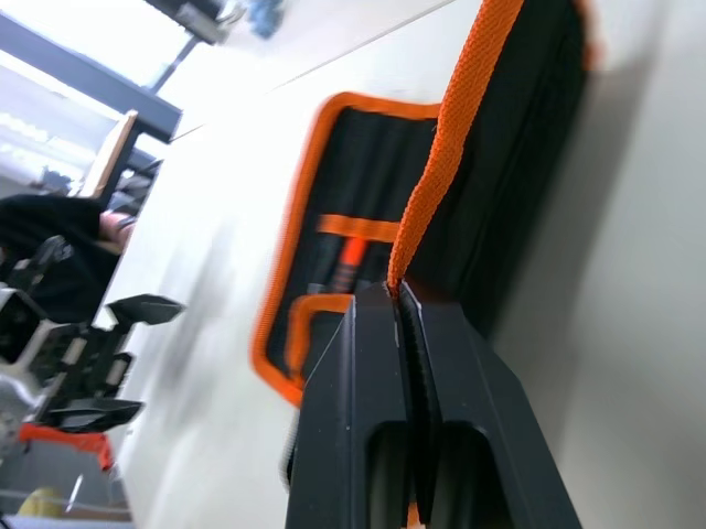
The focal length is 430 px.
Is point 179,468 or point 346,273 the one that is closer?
point 346,273

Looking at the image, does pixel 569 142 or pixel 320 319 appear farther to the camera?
pixel 320 319

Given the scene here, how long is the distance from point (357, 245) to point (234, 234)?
0.194 m

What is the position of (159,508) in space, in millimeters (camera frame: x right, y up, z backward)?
(-139, -177, -307)

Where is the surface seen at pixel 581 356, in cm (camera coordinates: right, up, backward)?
(7.0, -2.9, -13.0)

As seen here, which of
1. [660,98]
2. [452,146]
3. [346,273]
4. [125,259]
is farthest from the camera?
[125,259]

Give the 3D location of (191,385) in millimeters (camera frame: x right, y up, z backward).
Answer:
(-127, -97, -338)

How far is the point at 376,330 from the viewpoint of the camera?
0.069m

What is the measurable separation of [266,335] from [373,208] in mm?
96

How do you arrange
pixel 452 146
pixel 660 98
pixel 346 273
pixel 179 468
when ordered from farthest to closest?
pixel 179 468
pixel 346 273
pixel 660 98
pixel 452 146

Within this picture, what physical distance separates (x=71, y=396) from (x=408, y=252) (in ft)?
1.047

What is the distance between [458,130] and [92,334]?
340mm

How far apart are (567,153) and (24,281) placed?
378 millimetres

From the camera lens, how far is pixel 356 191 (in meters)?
0.227

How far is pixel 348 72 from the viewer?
12.49 inches

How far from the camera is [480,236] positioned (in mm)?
132

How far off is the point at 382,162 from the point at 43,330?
27.3cm

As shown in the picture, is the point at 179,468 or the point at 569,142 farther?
the point at 179,468

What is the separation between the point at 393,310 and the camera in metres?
0.075

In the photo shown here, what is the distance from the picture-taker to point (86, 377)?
0.322 meters

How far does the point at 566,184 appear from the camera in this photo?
15.0 centimetres

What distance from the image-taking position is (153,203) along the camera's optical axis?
671 millimetres

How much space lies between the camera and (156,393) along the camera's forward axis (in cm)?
38.6
